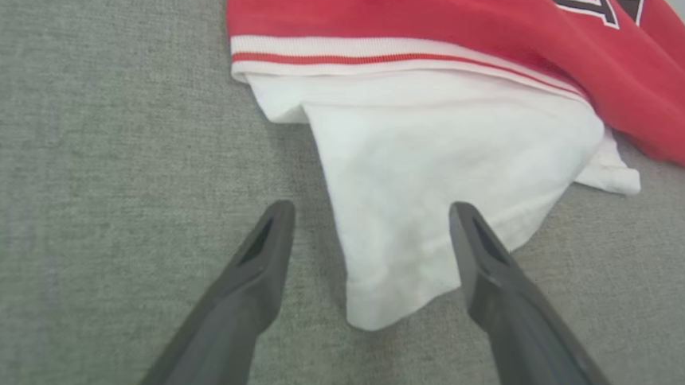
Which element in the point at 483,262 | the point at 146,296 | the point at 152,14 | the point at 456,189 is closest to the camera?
the point at 483,262

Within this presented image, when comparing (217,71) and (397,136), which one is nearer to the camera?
(397,136)

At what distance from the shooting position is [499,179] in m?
0.137

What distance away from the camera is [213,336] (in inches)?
2.72

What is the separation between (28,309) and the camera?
9.5 cm

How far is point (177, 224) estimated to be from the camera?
0.116 m

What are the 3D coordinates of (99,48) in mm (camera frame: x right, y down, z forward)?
(-84, -50, 136)

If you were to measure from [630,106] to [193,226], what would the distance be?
0.213m

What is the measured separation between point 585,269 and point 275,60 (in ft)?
0.524

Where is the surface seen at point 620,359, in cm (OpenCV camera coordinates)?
(11.5, 6.9, 14.9)

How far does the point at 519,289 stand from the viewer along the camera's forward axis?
7.5cm

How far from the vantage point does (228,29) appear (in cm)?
14.7

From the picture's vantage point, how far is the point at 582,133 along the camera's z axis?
0.499ft

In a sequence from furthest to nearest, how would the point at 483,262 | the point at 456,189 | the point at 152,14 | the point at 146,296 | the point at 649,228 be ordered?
the point at 649,228
the point at 152,14
the point at 456,189
the point at 146,296
the point at 483,262

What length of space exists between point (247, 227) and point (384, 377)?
0.209 feet

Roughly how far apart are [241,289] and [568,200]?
6.66 inches

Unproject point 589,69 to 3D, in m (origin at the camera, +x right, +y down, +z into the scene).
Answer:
(0.115, -0.058, 0.174)

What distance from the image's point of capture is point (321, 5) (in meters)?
0.156

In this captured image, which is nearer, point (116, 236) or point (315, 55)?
point (116, 236)

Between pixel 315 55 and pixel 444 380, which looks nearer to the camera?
pixel 444 380

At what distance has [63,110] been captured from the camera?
0.120m

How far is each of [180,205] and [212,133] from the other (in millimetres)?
29

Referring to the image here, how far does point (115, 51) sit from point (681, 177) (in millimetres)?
316
